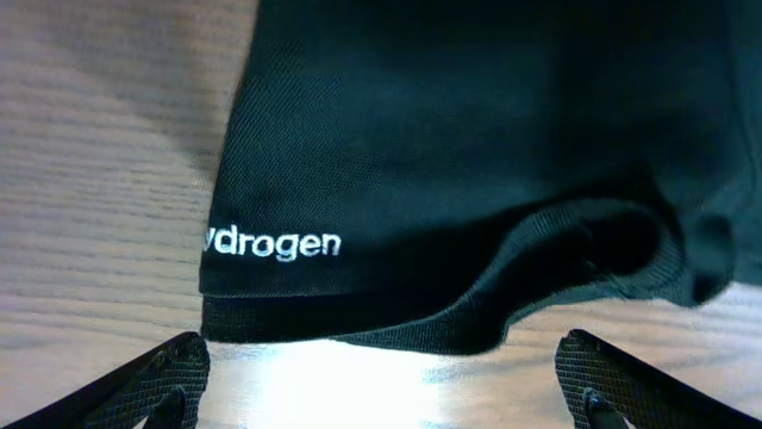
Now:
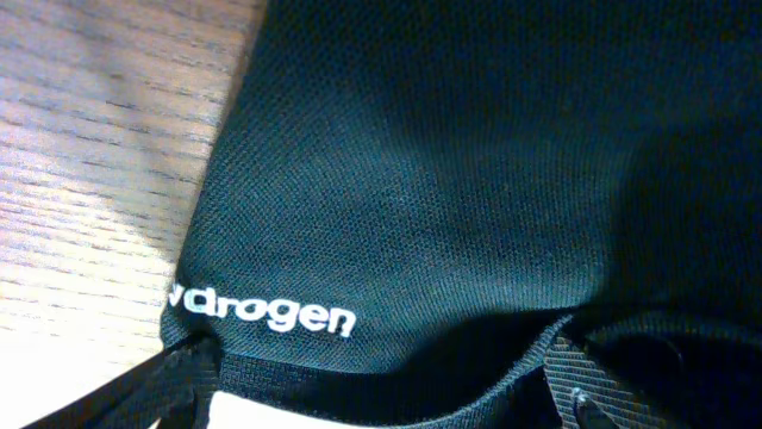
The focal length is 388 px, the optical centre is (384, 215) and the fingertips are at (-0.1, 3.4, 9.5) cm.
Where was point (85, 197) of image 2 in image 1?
[143, 175]
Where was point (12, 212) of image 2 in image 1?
[92, 195]
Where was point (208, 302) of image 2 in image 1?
[232, 240]
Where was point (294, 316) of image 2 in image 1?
[295, 247]
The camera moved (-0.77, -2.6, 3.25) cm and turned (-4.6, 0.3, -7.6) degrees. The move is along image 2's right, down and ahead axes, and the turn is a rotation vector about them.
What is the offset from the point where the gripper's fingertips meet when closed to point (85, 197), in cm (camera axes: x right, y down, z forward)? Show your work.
In image 1: (143, 175)
Lens distortion: small
With the camera's turn undone = (143, 175) rotated by (4.6, -0.3, 7.6) degrees = (146, 111)
Disparity in y = 111 - 197 = -86 px
Pixels from centre = 111 - 215 = -104 px
Depth = (focal length × move down - pixels from centre × move ahead) / disparity = (388 × (-2.6) - (-104) × 3.25) / (-86) = (-1008.8 - (-338)) / (-86) = -670.8 / (-86) = 7.8 cm
Right of the camera = (x - centre x) × depth / focal length = (85 - 384) × 7.8 / 388 = -6.0 cm
Down from the camera = (y - centre y) × depth / focal length = (197 - 215) × 7.8 / 388 = -0.4 cm
Offset = (right, down, depth) - fingertips = (-6.0, -0.4, 7.8) - (-0.1, 3.4, 9.5) = (-5.9, -3.8, -1.7) cm
If I closed now, would that point be between the fingertips? no
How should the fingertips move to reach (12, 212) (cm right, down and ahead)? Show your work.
In image 1: (92, 195)
Lens distortion: small
With the camera's turn undone = (92, 195) rotated by (4.6, -0.3, 7.6) degrees = (93, 124)
Disparity in y = 124 - 212 = -88 px
Pixels from centre = 124 - 215 = -91 px
Depth = (focal length × move down - pixels from centre × move ahead) / disparity = (388 × (-2.6) - (-91) × 3.25) / (-88) = (-1008.8 - (-295.75)) / (-88) = -713.05 / (-88) = 8.1 cm
Right of the camera = (x - centre x) × depth / focal length = (12 - 384) × 8.1 / 388 = -7.8 cm
Down from the camera = (y - centre y) × depth / focal length = (212 - 215) × 8.1 / 388 = -0.1 cm
Offset = (right, down, depth) - fingertips = (-7.8, -0.1, 8.1) - (-0.1, 3.4, 9.5) = (-7.7, -3.5, -1.4) cm
If I closed now, would that point be between the fingertips? no
